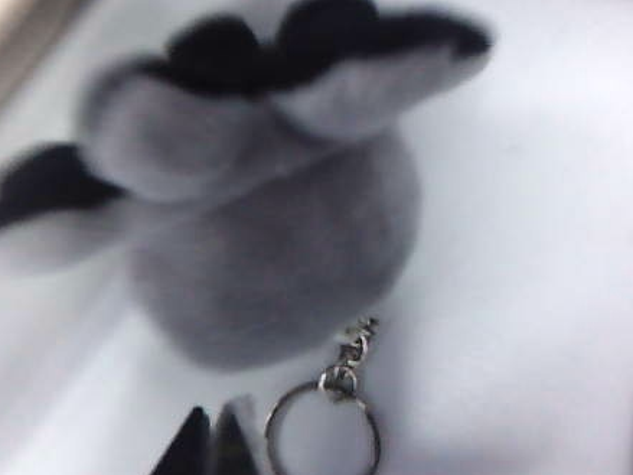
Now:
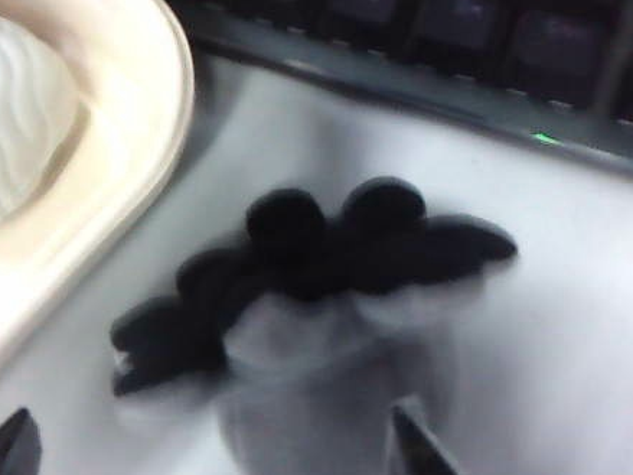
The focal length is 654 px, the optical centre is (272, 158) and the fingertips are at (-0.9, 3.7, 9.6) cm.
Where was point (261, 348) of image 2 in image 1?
[146, 160]
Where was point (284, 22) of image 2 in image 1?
out of view
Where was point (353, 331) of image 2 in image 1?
[277, 142]
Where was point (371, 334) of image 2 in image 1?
[301, 147]
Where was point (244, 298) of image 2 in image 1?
[115, 85]
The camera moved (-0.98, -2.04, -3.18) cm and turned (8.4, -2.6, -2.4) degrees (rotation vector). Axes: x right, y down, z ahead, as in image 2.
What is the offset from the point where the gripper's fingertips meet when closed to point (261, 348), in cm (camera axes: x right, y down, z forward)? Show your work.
In image 1: (146, 160)
Lens distortion: small
With the camera's turn undone = (146, 160) rotated by (-8.4, 2.6, 2.4) degrees = (173, 252)
Disparity in y = 252 − 348 = -96 px
Pixels from centre = 252 − 158 = 94 px
Depth = (focal length × move down − pixels from centre × move ahead) ÷ disparity = (654 × (-2.04) − 94 × (-3.18)) ÷ (-96) = (-1334.16 − (-298.92)) ÷ (-96) = -1035.24 ÷ (-96) = 10.8 cm
Right of the camera = (x − centre x) × depth ÷ focal length = (261 − 272) × 10.8 ÷ 654 = -0.2 cm
Down from the camera = (y − centre y) × depth ÷ focal length = (348 − 158) × 10.8 ÷ 654 = 3.1 cm
From the fingertips = (right, down, depth) − fingertips = (-0.2, 3.1, 10.8) − (-0.9, 3.7, 9.6) = (0.7, -0.6, 1.2) cm
Between the fingers? maybe
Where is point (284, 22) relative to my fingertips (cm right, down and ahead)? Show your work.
In image 1: out of view, so can't triangulate
Estimated depth ≈ 17.7 cm
Right of the camera = (x − centre x) × depth ÷ focal length = (284 − 272) × 17.7 ÷ 654 = 0.3 cm
Down from the camera = (y − centre y) × depth ÷ focal length = (22 − 158) × 17.7 ÷ 654 = -3.7 cm
From the fingertips = (right, down, depth) − fingertips = (0.3, -3.7, 17.7) − (-0.9, 3.7, 9.6) = (1.2, -7.4, 8.1) cm
Between the fingers? no
